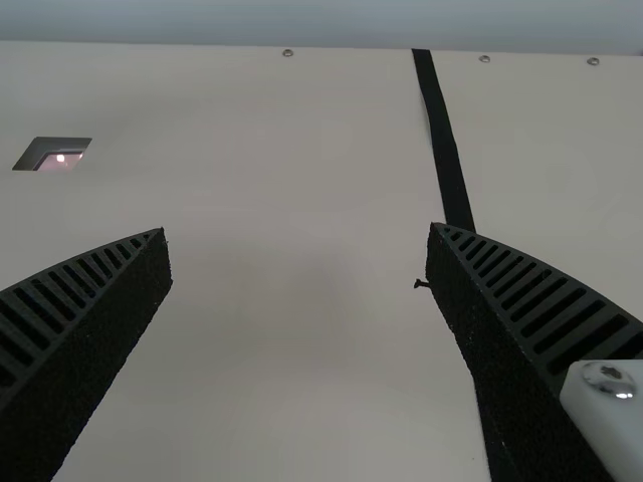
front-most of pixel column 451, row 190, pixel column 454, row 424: Pixel column 454, row 424.
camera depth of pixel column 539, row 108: 0.446 m.
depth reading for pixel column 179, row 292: 0.303 m.
